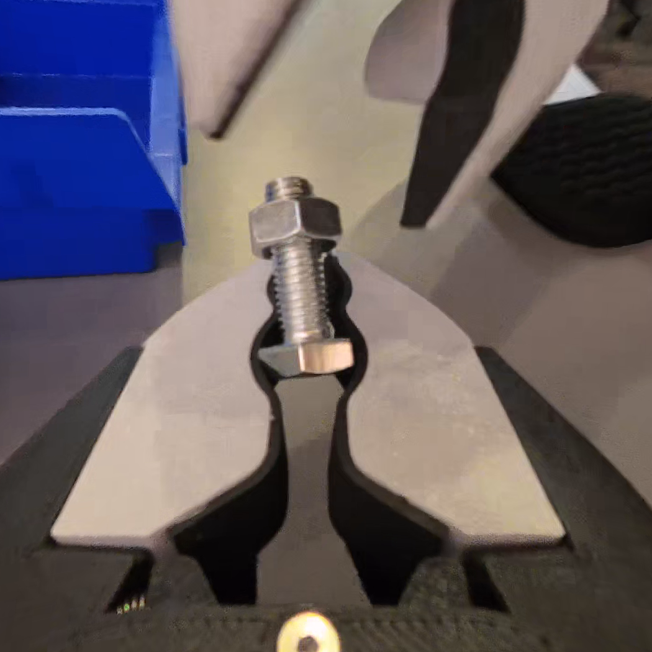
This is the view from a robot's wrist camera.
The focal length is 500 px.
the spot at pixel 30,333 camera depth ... 0.23 m.
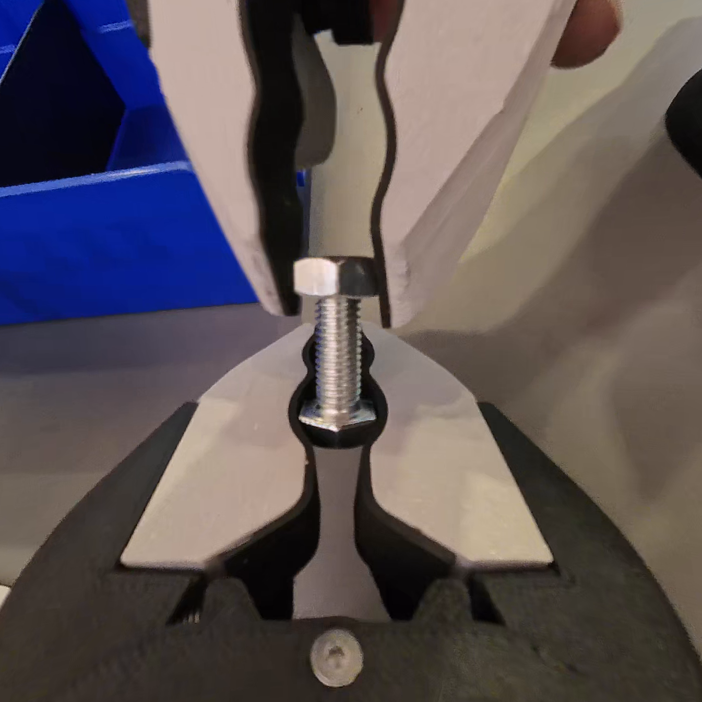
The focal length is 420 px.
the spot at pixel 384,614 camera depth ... 0.16 m.
